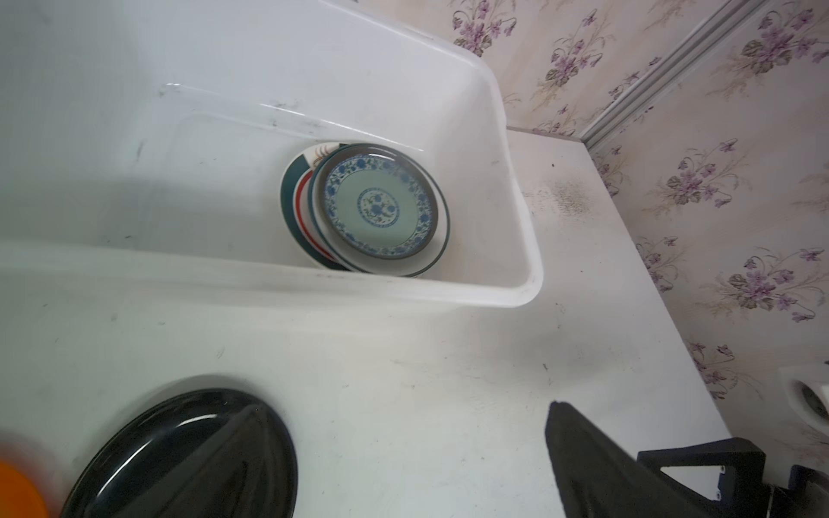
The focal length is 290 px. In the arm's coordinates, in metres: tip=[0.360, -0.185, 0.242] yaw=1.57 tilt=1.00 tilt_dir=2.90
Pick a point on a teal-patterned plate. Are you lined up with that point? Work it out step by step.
Teal-patterned plate: pixel (378, 206)
Spot straight below the gripper: (327, 421)
Gap right in the image ≈ 0.032 m
Gap up in the image ≈ 0.229 m
Image right, in the arm's axes = (cos(yaw), sin(yaw)) = (cos(1.57), sin(1.57)) = (0.001, 1.000)
Image up, in the arm's axes = (-sin(yaw), cos(yaw)) = (-1.000, 0.001)
Move = gap right × image right + gap up × image up = 0.032 × (0.001, 1.000) + 0.229 × (-1.000, 0.001) = (-0.229, 0.032) m
Target = tip + move = (0.360, -0.185) + (-0.229, 0.032) = (0.131, -0.153) m
Length of the move = √((-0.229)² + 0.032²) = 0.231 m
Lined up (within 0.02 m)? 0.231 ≥ 0.02, so no
